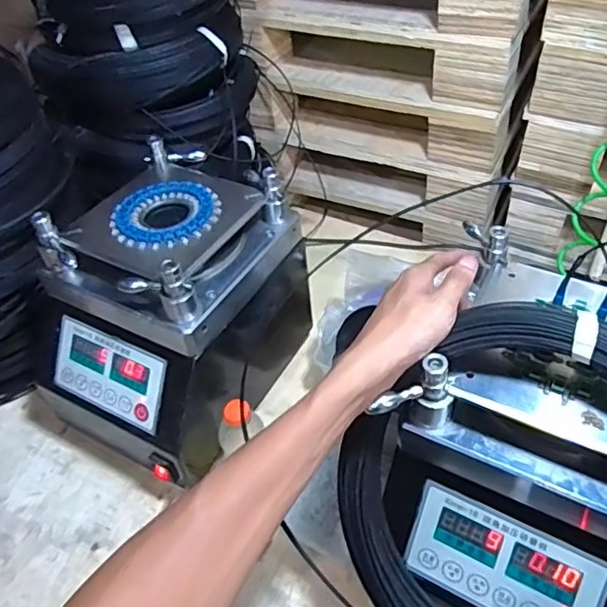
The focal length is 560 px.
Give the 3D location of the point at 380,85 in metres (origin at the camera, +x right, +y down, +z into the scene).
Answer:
(0.143, -0.404, 0.990)

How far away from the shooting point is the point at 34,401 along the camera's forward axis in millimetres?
816

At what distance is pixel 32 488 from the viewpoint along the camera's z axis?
0.730 metres

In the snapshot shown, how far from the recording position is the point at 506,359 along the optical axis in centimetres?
44.4

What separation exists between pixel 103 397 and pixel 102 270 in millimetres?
144

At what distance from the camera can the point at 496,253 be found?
1.750 feet

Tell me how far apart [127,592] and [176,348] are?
0.854 feet

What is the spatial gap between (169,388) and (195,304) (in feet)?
0.326

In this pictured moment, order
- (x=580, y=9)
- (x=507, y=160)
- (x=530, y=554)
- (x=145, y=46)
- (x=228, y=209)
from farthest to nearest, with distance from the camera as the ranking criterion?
(x=507, y=160), (x=145, y=46), (x=580, y=9), (x=228, y=209), (x=530, y=554)

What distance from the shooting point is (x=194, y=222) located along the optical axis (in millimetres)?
617

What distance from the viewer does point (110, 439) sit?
750mm

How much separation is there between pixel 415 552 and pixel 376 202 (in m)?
0.813

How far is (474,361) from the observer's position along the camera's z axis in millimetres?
448

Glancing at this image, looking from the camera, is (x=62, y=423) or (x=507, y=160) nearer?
(x=62, y=423)

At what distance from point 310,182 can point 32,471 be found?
0.757 m

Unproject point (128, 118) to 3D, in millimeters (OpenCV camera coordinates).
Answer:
(-273, -291, 873)

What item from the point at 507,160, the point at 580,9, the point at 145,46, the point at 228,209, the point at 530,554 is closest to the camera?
the point at 530,554

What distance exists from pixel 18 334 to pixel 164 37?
1.514 ft

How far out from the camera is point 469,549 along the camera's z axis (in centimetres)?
47.7

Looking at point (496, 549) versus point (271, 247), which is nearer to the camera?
point (496, 549)

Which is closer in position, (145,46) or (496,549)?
(496,549)

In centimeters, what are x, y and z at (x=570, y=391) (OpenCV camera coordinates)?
(20.6, 6.7, 42.0)

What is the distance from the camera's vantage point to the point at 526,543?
17.89 inches
